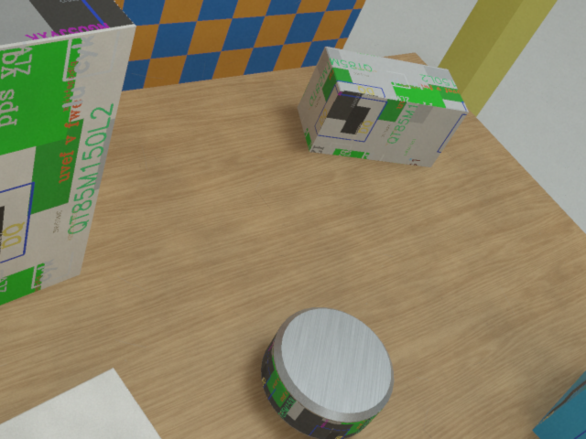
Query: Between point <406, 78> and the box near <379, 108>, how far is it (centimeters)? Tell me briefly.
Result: Best guess: 4.7 centimeters.
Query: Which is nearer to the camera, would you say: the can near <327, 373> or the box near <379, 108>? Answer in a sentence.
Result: The nearer one is the can.
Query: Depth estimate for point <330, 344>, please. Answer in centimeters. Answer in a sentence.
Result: Its depth is about 47.9 centimeters.
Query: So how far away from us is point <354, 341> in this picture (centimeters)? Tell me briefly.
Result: Looks like 48.8 centimeters.
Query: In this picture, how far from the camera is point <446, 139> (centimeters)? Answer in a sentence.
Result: I'd say 67.7 centimeters.
